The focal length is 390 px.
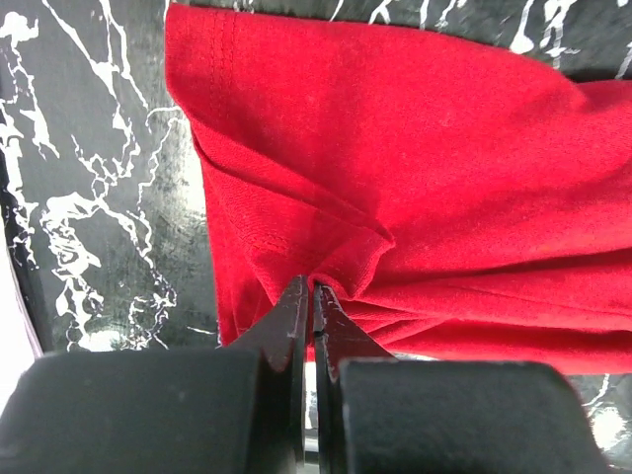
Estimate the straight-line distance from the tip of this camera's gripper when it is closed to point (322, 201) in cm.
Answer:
4.6

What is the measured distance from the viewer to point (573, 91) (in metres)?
0.15

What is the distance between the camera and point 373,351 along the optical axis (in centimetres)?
8.2

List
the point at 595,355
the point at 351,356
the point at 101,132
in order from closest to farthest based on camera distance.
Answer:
1. the point at 351,356
2. the point at 101,132
3. the point at 595,355

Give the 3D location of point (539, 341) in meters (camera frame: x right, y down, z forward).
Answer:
(0.117, 0.053, 0.200)

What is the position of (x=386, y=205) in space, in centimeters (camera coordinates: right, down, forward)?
(3.2, -1.6, 17.9)

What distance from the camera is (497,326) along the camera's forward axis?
0.660ft

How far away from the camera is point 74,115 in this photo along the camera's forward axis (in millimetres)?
167

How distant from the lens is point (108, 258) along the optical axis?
8.08 inches

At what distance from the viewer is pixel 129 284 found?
21.4 centimetres

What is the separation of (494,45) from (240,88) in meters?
0.10

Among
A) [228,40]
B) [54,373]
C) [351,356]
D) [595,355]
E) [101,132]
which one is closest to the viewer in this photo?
[54,373]

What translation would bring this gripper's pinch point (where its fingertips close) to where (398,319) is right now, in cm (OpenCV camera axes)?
(4.2, 2.0, 4.1)

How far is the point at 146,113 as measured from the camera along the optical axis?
167mm

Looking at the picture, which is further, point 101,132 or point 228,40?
point 101,132

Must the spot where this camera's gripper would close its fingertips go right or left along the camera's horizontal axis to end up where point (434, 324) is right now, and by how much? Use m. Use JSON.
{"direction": "right", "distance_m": 0.062}

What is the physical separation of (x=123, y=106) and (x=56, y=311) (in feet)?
0.44

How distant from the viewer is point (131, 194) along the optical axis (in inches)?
7.35

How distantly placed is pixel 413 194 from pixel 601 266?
0.10 metres

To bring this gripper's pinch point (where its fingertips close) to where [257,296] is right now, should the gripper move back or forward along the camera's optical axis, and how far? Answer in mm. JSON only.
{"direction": "forward", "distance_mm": 53}

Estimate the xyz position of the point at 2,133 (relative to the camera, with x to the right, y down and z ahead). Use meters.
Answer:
(-0.142, -0.048, 0.171)

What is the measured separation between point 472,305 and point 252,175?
0.393ft

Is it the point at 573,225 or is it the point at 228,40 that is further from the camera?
the point at 573,225

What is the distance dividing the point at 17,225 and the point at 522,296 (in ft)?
0.84

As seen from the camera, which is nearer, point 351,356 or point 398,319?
point 351,356

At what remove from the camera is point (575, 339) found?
20.0cm

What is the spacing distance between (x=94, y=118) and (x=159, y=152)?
30 mm
